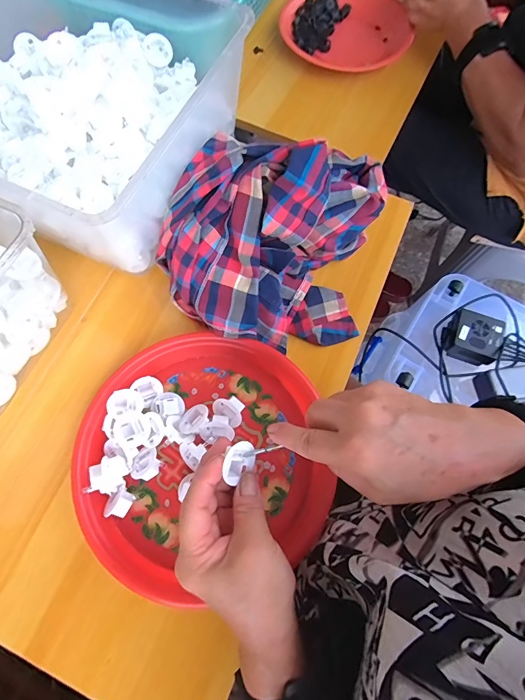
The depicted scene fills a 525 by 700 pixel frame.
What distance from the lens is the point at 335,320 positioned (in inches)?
16.77

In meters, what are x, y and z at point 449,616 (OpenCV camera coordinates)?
(0.100, 0.142, 0.205)

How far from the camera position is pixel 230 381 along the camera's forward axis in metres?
0.401

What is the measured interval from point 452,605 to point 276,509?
175 millimetres

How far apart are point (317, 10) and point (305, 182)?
0.397m

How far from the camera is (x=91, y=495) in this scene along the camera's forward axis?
34.3 cm

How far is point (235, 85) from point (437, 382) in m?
0.534

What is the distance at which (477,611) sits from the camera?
0.676 feet

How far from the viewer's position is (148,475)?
14.05 inches

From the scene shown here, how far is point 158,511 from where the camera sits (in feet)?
1.176

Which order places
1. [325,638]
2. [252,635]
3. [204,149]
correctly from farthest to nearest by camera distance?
[204,149], [325,638], [252,635]

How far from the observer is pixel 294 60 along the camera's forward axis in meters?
0.528

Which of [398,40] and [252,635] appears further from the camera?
[398,40]

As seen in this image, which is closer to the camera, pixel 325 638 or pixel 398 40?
pixel 325 638

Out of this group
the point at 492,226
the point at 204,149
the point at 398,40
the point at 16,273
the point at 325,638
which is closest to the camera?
the point at 325,638

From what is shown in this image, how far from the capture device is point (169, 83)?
436mm

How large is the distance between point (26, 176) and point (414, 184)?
59.2cm

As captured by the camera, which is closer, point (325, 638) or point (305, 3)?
point (325, 638)

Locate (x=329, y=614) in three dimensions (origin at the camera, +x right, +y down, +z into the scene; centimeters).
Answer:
(5.3, 20.7, 29.9)

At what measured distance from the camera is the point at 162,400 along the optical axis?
0.377m

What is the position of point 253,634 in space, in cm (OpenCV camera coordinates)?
(-0.6, 18.0, 24.1)

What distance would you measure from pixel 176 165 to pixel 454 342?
20.62 inches

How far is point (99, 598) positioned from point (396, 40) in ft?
2.566
